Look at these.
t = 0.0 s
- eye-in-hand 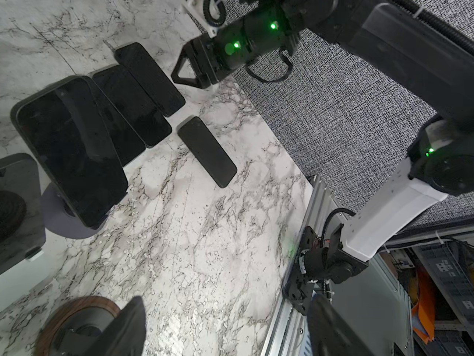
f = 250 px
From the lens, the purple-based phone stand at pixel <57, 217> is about 306 mm away.
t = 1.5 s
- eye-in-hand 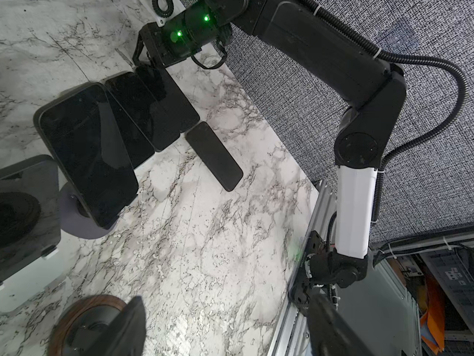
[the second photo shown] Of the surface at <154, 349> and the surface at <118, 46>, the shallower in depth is the surface at <154, 349>.
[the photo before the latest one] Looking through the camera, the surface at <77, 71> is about 388 mm away.
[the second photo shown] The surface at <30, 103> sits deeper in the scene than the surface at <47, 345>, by 65 mm.
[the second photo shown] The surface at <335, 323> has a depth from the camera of 80 mm.
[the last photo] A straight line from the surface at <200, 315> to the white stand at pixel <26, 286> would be 236 mm long.
